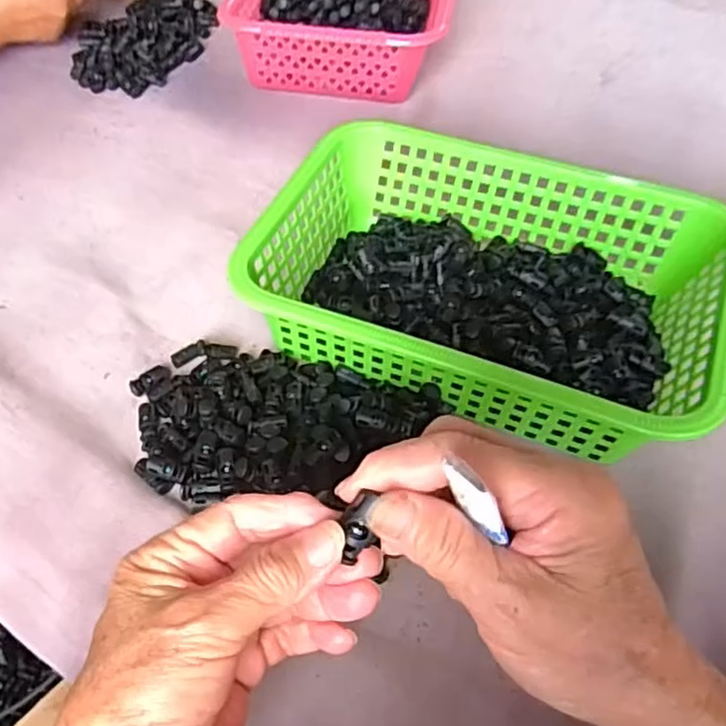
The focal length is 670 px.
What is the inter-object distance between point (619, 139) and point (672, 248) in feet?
0.832

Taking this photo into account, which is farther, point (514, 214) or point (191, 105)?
point (191, 105)

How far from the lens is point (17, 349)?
17.74 inches

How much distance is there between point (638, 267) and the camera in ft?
1.788

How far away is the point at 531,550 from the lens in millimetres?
213

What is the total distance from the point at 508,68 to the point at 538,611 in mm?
722

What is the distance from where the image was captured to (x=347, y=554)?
8.93 inches

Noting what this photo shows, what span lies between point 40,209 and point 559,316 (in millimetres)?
449

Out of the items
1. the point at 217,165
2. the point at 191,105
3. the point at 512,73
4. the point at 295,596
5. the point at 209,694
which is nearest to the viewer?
the point at 209,694

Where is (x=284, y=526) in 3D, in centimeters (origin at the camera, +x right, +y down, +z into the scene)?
(-2.9, 5.9, 23.2)

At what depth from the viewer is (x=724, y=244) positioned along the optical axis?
494 millimetres

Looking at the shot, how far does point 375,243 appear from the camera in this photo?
0.525 meters

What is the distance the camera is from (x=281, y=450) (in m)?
0.407

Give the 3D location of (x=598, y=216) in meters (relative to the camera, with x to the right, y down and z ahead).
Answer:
(0.166, -0.102, 0.538)

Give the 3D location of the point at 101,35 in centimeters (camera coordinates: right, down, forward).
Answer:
(-30.9, -37.7, 79.5)

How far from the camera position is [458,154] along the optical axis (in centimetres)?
54.7

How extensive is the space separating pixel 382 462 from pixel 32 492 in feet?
0.866

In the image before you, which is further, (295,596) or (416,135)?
(416,135)

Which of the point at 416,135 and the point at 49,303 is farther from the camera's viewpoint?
the point at 416,135

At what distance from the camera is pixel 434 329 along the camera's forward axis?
18.56 inches

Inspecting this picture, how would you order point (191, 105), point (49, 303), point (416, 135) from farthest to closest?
1. point (191, 105)
2. point (416, 135)
3. point (49, 303)

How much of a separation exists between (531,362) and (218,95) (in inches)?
18.82

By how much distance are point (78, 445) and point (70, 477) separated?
0.088 feet
